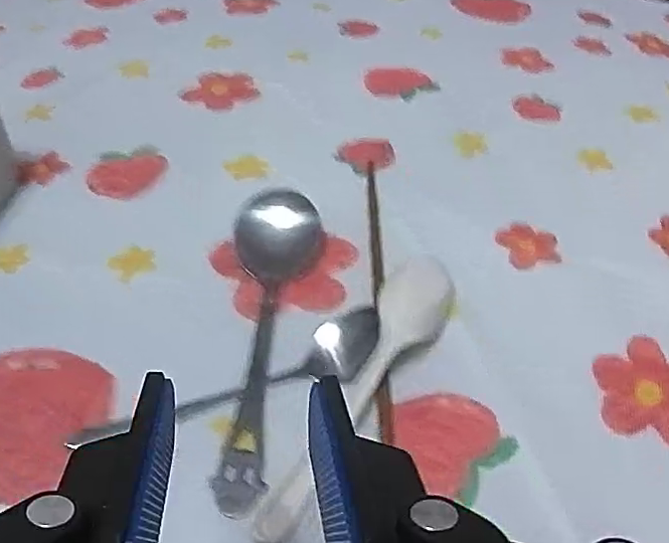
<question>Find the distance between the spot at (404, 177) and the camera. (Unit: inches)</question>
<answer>It's roughly 13.7 in from the lens.</answer>
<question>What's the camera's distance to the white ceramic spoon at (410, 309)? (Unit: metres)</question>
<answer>I'd estimate 0.260 m.</answer>
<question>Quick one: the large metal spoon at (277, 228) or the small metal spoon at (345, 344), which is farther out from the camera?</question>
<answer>The large metal spoon is the more distant one.</answer>
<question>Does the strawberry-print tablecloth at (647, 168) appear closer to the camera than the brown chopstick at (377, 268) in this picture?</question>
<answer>no</answer>
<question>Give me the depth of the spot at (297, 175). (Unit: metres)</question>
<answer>It's roughly 0.348 m from the lens.</answer>
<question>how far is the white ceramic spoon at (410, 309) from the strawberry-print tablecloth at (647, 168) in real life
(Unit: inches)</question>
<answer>Estimated: 8.3 in.</answer>
